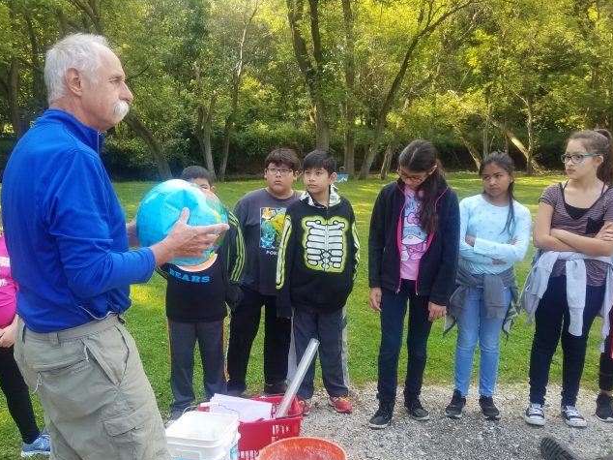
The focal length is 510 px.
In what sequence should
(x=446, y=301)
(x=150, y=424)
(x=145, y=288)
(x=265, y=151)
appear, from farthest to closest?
1. (x=265, y=151)
2. (x=145, y=288)
3. (x=446, y=301)
4. (x=150, y=424)

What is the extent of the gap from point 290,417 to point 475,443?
4.79ft

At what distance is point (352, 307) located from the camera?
267 inches

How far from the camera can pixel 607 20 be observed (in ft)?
80.5

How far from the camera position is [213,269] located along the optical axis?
3.71m

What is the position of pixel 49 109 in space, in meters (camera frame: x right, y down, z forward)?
(-1.01, -0.47, 1.96)

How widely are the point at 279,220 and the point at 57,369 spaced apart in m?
2.57

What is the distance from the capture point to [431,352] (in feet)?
17.7

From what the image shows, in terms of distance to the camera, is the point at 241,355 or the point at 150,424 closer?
the point at 150,424

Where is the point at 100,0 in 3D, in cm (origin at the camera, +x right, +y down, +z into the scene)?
(-720, -799, 1725)

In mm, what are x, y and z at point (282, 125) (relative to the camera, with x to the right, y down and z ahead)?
(-1295, -5650, 27563)

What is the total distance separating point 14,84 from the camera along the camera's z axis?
19522 mm

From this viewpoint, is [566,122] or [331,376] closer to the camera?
[331,376]

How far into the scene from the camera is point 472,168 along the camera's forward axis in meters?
33.0

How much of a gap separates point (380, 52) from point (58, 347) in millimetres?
21087

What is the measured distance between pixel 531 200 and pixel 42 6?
1591 cm

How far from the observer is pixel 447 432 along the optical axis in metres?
3.97

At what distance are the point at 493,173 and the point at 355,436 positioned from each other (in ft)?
7.37

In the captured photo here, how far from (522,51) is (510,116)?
4.41m

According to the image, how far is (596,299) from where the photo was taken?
402 centimetres

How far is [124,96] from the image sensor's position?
6.83 ft

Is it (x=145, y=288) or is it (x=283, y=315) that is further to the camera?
(x=145, y=288)

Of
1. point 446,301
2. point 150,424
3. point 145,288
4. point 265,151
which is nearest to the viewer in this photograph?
point 150,424
